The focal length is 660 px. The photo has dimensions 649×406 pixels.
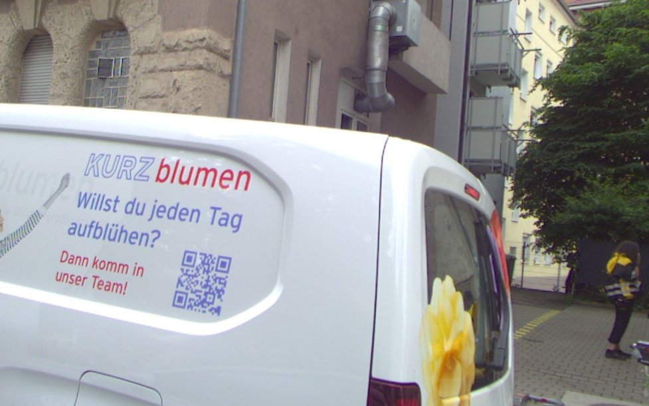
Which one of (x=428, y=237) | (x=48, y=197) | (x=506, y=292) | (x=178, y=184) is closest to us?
(x=428, y=237)

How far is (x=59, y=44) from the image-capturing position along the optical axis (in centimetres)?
856

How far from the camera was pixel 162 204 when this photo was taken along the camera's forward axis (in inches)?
68.3

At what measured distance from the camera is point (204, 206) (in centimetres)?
167

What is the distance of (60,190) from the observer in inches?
79.8

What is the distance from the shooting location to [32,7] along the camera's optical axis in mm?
8796

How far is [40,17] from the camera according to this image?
8805mm

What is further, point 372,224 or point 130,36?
point 130,36

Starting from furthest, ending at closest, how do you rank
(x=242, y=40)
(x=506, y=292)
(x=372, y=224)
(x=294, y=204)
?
(x=242, y=40) → (x=506, y=292) → (x=294, y=204) → (x=372, y=224)

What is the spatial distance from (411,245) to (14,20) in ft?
30.1

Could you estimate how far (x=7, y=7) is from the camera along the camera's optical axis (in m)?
9.17

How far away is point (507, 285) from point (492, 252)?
0.11m

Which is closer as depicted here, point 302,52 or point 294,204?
point 294,204

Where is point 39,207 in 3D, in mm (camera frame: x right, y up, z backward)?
(-926, -15, -2032)

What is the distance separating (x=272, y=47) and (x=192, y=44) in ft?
4.90

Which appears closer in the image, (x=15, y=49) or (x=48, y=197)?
(x=48, y=197)

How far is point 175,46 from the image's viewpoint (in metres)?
7.62

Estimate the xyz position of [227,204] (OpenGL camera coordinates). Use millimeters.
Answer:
(-257, -6, -1698)

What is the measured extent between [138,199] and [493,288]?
1.18 metres

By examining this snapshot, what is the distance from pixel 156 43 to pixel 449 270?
6761 mm

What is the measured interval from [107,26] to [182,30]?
1.50 meters

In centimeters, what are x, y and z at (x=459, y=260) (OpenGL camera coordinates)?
(37, -16, -192)

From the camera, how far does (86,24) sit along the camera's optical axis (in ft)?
27.7
